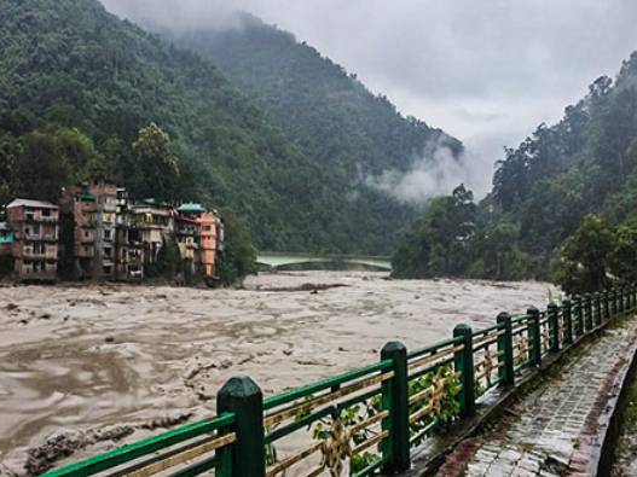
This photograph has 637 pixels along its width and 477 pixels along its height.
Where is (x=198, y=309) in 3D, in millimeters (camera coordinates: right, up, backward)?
(-7406, -4404, -35019)

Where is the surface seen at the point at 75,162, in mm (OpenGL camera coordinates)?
(-27440, 8601, -63113)

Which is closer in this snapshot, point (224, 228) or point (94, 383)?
point (94, 383)

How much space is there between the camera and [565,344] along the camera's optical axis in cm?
1268

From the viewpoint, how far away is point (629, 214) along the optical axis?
243 feet

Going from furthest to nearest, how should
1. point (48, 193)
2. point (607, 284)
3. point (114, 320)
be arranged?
point (48, 193) > point (607, 284) > point (114, 320)

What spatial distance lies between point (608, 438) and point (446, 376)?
1798 millimetres

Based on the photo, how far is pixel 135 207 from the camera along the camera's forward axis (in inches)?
2269

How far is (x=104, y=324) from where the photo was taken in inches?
1042

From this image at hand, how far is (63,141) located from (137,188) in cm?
1018

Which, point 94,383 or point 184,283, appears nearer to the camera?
point 94,383

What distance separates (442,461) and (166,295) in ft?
133

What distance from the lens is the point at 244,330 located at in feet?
85.7

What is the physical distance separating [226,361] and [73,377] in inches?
182

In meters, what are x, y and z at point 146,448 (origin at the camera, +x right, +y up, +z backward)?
(-0.74, -0.91, -2.44)

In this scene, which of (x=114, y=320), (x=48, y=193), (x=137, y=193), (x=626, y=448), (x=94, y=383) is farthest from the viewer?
(x=137, y=193)

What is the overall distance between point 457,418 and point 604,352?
774cm

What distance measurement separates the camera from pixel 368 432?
5.58 meters

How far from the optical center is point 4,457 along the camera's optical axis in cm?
885

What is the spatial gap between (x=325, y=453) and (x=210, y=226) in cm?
6021

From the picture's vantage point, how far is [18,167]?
5407 centimetres

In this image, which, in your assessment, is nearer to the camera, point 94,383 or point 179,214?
point 94,383

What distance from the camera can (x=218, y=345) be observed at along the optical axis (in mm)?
21109
